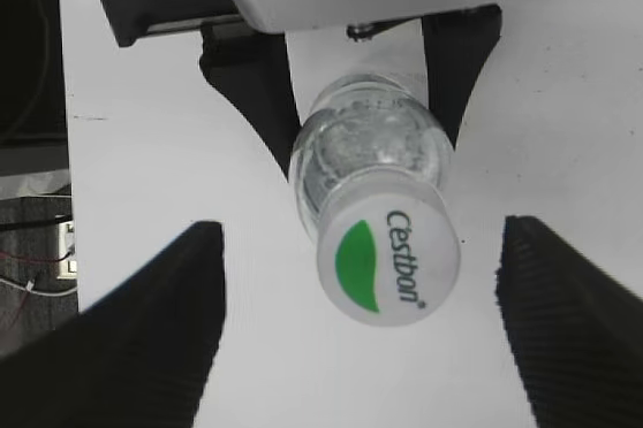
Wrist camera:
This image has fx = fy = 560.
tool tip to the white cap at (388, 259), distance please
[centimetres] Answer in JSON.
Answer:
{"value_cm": 0.5}
